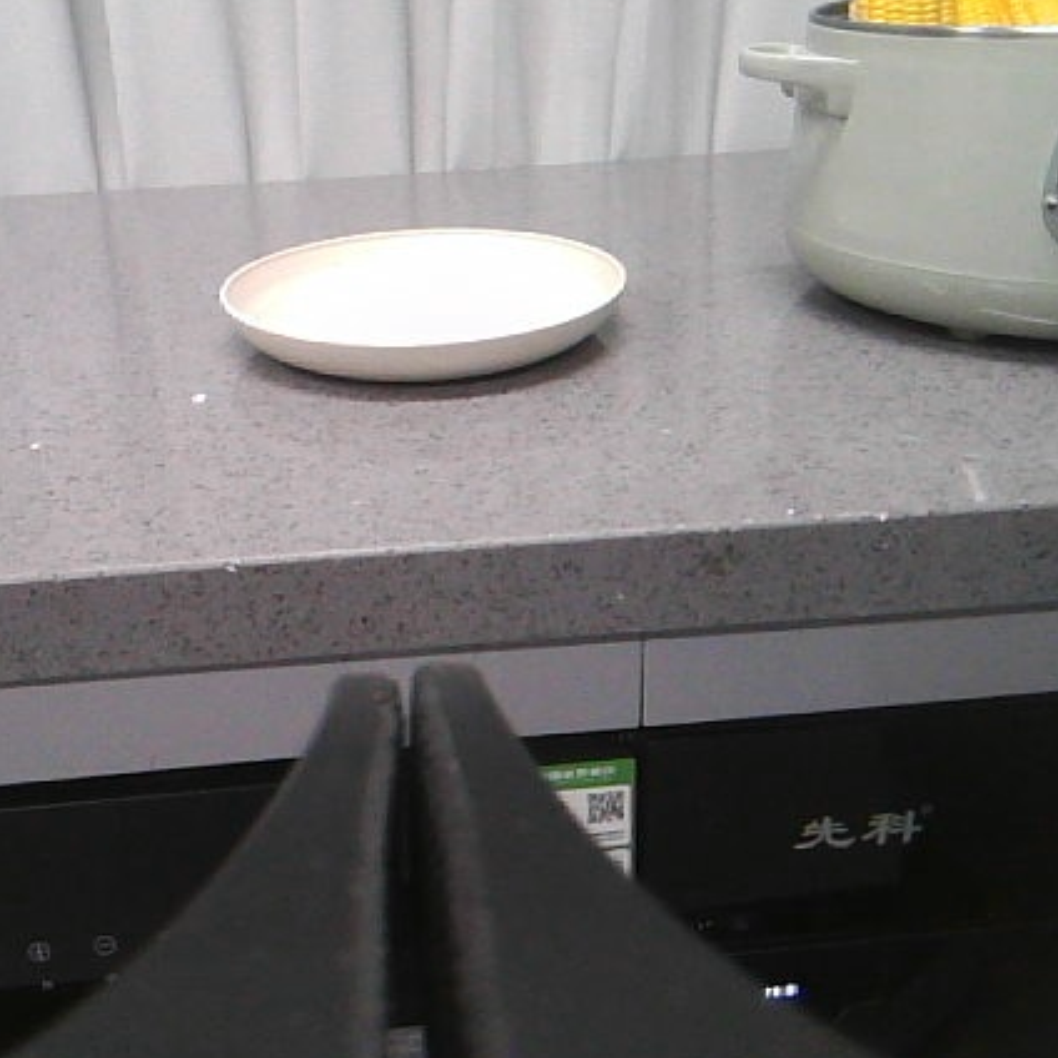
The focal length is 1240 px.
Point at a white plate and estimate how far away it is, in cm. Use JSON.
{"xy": [420, 305], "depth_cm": 63.9}
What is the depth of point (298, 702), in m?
0.439
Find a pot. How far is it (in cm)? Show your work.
Pixel: (996, 180)
Edges: (976, 334), (993, 27)
Apparent span = √((993 − 976)² + (334 − 27)²) = 307 px
Real span ≈ 12.6 cm
Depth = focal length × real span ÷ apparent span = 1240 × 12.6 ÷ 307 = 50.9 cm
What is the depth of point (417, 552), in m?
0.411
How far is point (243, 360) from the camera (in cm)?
59.3
